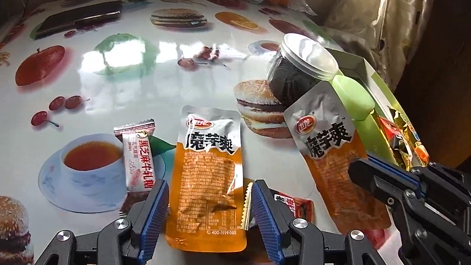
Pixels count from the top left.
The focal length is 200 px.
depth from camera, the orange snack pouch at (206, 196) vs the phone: closer
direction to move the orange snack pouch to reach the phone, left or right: left
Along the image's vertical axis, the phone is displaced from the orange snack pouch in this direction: up.
